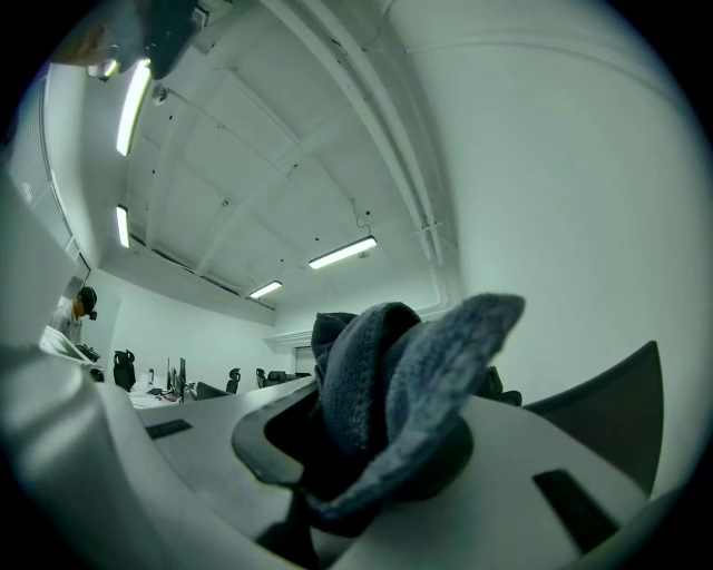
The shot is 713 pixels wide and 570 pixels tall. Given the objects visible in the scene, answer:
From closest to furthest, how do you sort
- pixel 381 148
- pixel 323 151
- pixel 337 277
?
1. pixel 381 148
2. pixel 323 151
3. pixel 337 277

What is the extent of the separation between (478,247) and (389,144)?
1.261 meters

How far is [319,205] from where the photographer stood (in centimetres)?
235.5

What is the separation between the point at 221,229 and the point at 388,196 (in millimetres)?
2880

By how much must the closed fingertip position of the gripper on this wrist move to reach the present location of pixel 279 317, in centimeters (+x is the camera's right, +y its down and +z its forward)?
(-257.9, 80.0, 513.7)

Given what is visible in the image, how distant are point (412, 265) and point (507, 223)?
2567 millimetres

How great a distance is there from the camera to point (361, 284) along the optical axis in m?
3.804

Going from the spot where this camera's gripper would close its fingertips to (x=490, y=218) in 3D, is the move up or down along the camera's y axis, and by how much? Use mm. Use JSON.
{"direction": "up", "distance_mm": 546}

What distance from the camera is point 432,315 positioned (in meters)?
2.776

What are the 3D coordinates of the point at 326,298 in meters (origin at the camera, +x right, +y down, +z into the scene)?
(-0.774, 0.176, 4.260)

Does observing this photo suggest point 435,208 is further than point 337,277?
No

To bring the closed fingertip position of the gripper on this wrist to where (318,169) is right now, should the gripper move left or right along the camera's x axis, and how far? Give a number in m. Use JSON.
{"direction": "left", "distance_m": 0.493}

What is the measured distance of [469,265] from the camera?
2017 mm

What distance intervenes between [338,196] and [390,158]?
3.763ft

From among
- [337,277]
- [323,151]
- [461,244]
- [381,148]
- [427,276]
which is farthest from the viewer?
[337,277]

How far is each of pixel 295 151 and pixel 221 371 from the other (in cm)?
494.0

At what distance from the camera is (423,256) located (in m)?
3.142

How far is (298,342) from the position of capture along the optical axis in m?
4.598

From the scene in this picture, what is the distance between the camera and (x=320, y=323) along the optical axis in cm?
11.1

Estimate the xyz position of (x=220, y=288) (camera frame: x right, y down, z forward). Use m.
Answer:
(-3.955, -0.096, 4.066)

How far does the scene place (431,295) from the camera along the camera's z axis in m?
2.887

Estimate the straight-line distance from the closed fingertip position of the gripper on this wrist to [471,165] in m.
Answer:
1.359

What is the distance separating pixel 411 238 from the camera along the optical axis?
2.930m

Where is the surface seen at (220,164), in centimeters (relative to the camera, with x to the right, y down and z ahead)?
(-179.9, -168.3, 151.4)

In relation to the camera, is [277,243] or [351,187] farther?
[277,243]

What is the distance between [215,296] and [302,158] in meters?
4.328

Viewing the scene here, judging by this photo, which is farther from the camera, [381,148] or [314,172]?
[314,172]
